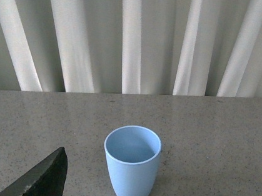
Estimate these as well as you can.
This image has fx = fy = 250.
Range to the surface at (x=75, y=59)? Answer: 62.2 centimetres
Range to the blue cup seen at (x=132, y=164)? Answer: 30.9 centimetres
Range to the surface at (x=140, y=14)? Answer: 53.8 centimetres
